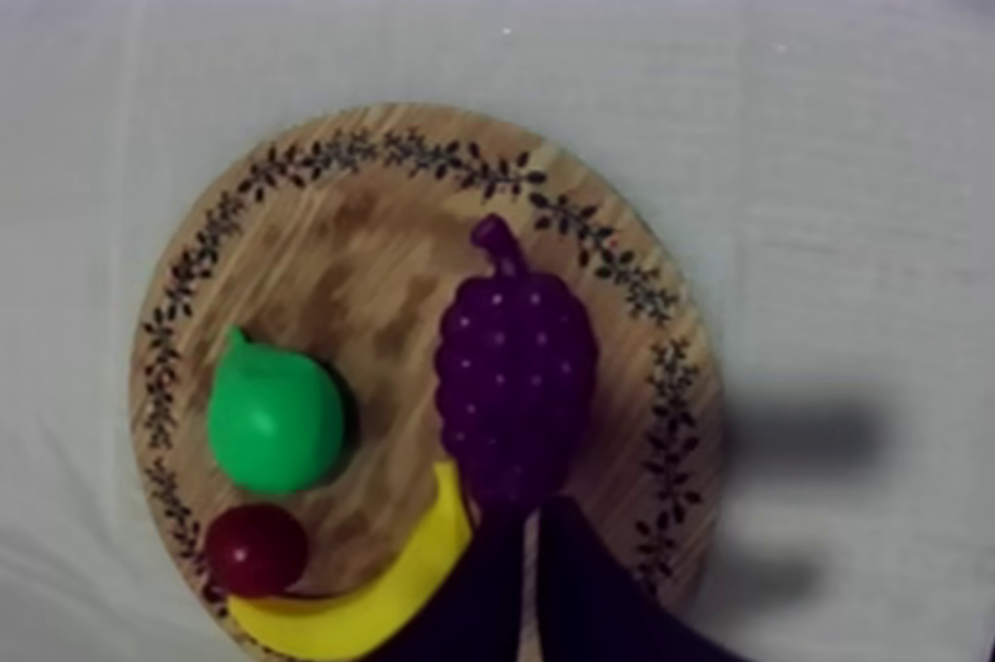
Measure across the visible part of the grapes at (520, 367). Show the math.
Real size ≈ 6.7 cm
Edge pixels: (437, 354), (596, 380)
Size in pixels = √((596 - 437)² + (380 - 354)²) = 161 px
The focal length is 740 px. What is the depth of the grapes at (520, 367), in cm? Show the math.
Distance from the camera = focal length · real size / size in pixels = 740 · 6.7 / 161 = 30.8 cm
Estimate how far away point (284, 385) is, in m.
0.32
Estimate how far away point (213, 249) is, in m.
0.38
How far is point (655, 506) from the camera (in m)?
0.33
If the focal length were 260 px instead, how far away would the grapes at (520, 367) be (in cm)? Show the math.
Distance from the camera = focal length · real size / size in pixels = 260 · 6.7 / 161 = 10.8 cm
